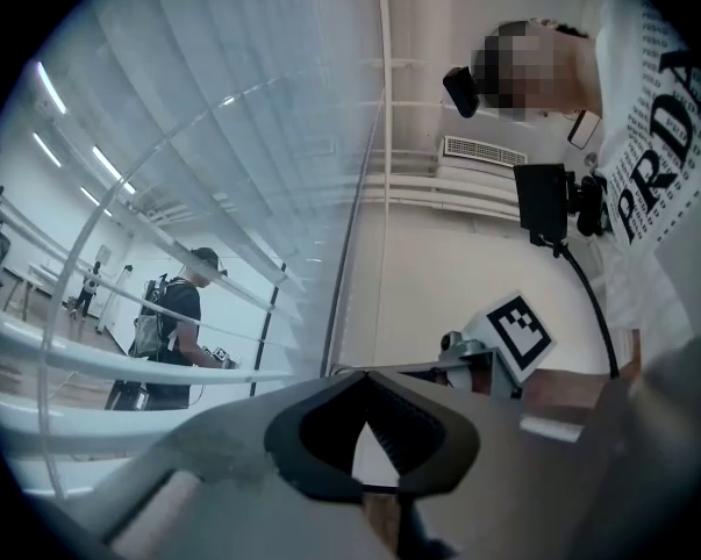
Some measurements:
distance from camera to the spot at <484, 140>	110cm
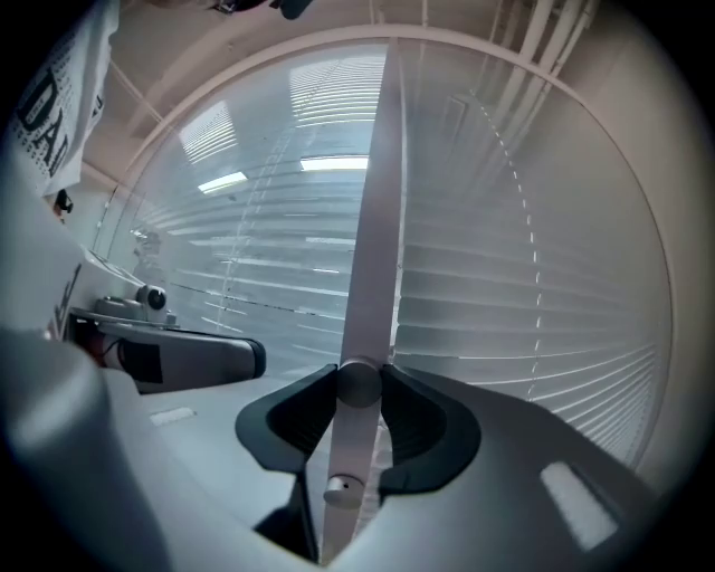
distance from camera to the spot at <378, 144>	13cm
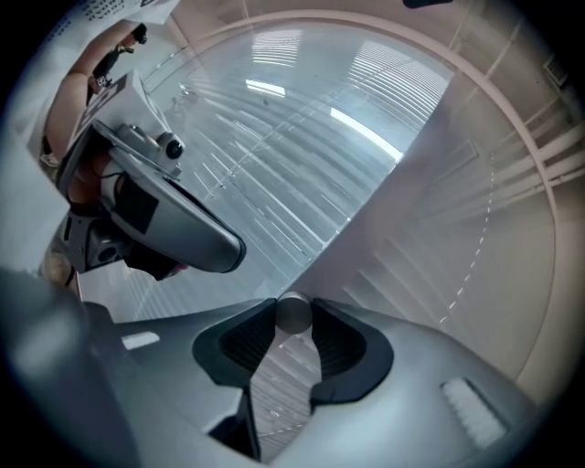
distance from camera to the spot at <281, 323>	10cm
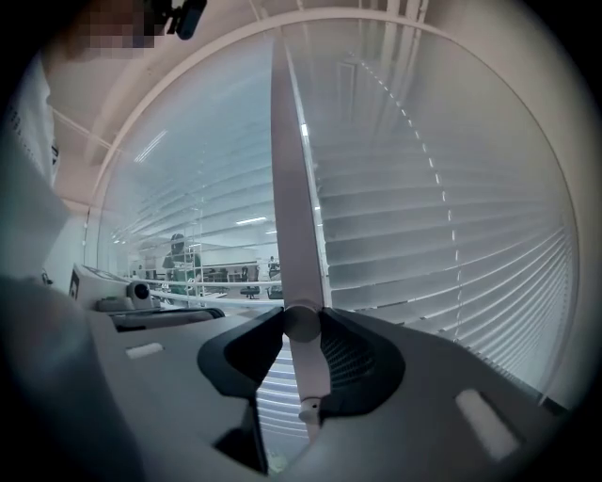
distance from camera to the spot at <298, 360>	10cm
